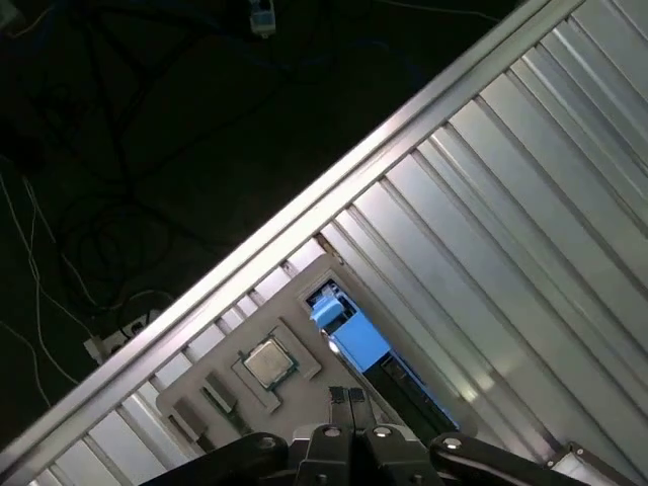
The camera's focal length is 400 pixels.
I'm checking: the spot at (142, 54) further than 910 mm from the camera? Write 1 for yes and 0 for no.
Answer:
1
Where in the image do you see the processor chip, and how far from the camera (in millimeters)?
Answer:
(269, 361), 347 mm
